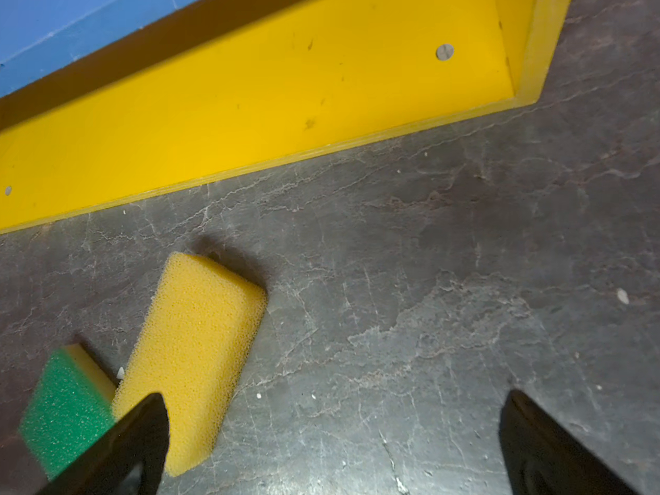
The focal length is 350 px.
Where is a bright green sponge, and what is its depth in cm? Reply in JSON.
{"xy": [69, 415], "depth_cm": 25.8}
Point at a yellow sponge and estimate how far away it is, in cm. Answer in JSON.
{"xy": [207, 307], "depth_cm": 21.9}
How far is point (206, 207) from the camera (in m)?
0.267
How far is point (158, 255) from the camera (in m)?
0.278
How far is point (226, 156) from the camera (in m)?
0.252
